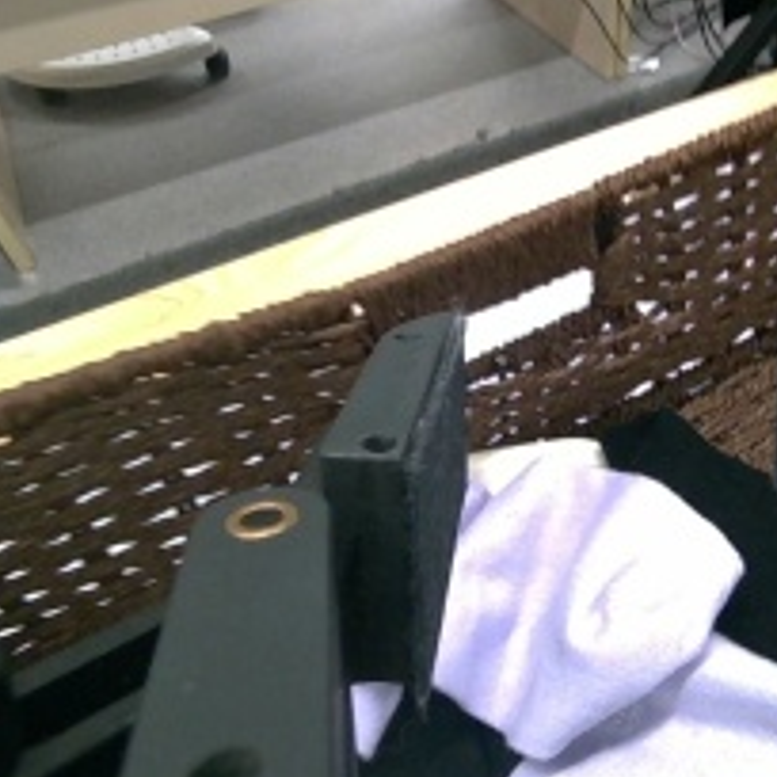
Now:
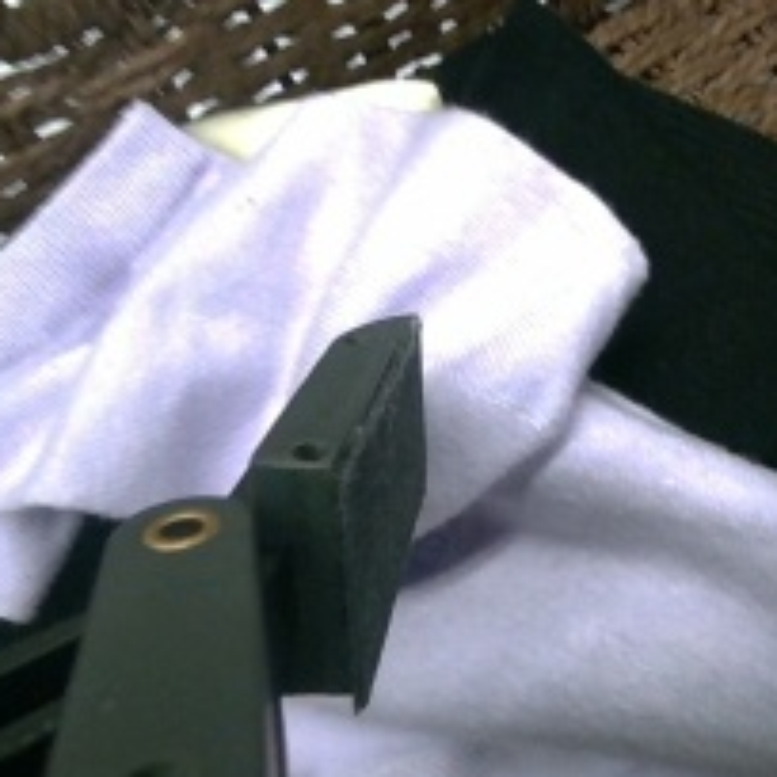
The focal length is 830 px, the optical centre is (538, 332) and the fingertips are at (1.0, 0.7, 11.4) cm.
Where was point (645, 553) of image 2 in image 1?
[746, 724]
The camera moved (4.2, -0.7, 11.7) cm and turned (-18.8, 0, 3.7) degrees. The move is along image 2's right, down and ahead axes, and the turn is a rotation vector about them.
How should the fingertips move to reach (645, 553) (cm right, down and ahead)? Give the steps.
In image 1: (746, 724)
Lens distortion: small
Without the rotation = (746, 724) rotated by (18.8, 0, -3.7) degrees = (742, 414)
Parallax in y = 414 - 553 = -139 px
Pixels from centre = 414 - 332 = 82 px
Depth = (focal length · move down - pixels from centre · move ahead) / parallax = (830 · (-0.7) - 82 · 11.7) / (-139) = (-581 - 959.4) / (-139) = -1540.4 / (-139) = 11.1 cm
Right of the camera = (x - centre x) · depth / focal length = (645 - 538) · 11.1 / 830 = 1.4 cm
Down from the camera = (y - centre y) · depth / focal length = (553 - 332) · 11.1 / 830 = 3.0 cm
From the fingertips = (right, down, depth) - fingertips = (1.4, 3.0, 11.1) - (1.0, 0.7, 11.4) = (0.4, 2.3, -0.3) cm
Between the fingers? no
